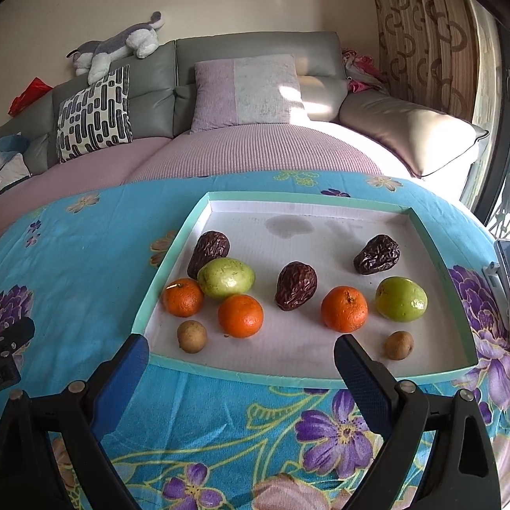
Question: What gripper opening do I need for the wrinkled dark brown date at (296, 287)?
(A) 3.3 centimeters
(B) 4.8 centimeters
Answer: (A) 3.3 centimeters

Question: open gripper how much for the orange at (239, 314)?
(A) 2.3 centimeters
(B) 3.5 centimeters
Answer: (B) 3.5 centimeters

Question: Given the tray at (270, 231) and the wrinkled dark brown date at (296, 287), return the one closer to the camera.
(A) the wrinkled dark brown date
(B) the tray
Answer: (A) the wrinkled dark brown date

